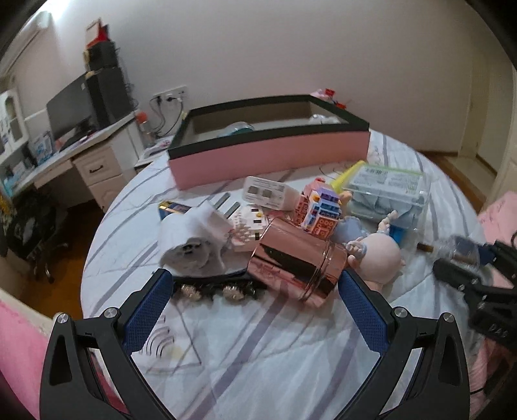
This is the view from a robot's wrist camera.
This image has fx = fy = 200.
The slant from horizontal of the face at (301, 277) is 49°.
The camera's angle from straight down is 49°.
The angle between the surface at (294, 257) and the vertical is 62°.
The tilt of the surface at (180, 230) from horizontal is 6°.
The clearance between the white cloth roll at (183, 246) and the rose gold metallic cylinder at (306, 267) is 3.4 centimeters.
